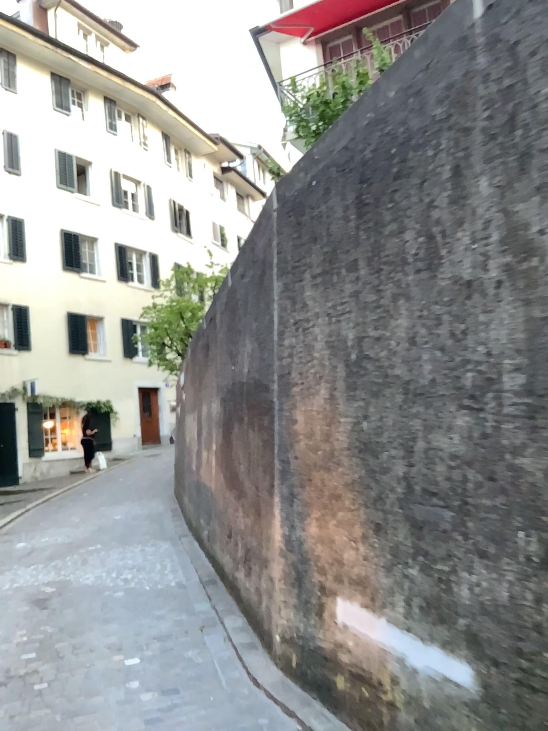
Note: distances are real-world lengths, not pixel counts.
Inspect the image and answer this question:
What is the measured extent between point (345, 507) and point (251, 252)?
249 cm

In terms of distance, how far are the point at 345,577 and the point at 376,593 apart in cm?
26

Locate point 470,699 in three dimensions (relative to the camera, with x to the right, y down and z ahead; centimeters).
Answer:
(65, 111, 217)

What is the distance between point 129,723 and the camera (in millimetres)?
3111

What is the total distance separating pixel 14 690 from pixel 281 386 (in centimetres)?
224

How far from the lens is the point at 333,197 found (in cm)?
329

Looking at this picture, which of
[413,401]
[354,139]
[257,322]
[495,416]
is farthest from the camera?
[257,322]

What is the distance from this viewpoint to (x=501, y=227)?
2.19 meters

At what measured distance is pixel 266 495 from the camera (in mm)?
3918

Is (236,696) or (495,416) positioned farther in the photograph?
(236,696)

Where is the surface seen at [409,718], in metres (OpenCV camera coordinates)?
(0.51, 1.33, 2.46)

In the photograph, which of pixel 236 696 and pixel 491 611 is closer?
pixel 491 611

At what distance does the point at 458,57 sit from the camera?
8.11 ft

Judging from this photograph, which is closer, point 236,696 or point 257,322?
point 236,696

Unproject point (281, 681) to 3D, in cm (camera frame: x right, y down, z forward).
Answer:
(4, 163, 338)

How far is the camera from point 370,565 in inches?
110

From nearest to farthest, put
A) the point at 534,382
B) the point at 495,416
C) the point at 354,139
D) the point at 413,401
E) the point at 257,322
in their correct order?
1. the point at 534,382
2. the point at 495,416
3. the point at 413,401
4. the point at 354,139
5. the point at 257,322

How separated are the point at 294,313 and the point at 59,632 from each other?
2.81m

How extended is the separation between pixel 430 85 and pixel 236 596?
3.67 meters

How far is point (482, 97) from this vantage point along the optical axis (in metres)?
2.32

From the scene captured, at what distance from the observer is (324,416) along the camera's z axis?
327cm

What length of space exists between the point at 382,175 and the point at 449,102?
466 millimetres

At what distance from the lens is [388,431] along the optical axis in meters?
2.74
